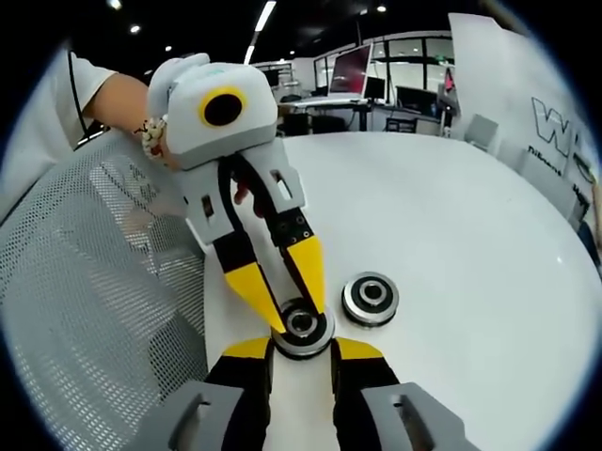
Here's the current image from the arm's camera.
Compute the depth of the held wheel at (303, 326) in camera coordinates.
12.1 centimetres
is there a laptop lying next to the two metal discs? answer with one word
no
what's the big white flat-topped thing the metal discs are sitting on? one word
table
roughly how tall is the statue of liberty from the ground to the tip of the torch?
about 93 metres
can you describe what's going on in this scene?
a person is using a white hand-held gripper with yellow tips on a round metal part resting on a white surface, with a second similar part just to the right. the camera's own yellow and black fingers reach in from the bottom, and a grey mesh container stands on the left. behind it all is an indoor space with a screen, chairs and ceiling lights.
